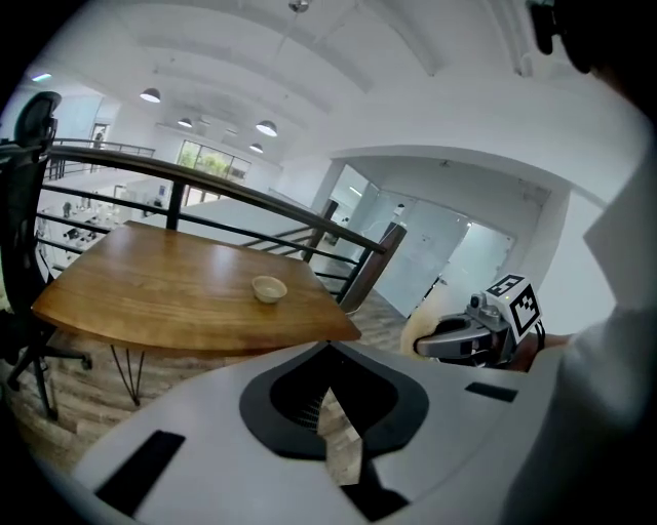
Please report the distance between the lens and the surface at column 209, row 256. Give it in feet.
1.8
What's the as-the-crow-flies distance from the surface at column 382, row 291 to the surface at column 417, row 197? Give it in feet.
7.7
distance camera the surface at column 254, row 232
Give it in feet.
2.8
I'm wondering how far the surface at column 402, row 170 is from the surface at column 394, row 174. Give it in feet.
0.9
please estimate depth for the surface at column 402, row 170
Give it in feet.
10.2
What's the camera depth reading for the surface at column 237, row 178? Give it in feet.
17.3
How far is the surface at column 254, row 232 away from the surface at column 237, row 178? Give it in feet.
20.7
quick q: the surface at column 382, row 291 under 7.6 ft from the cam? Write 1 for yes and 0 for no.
0
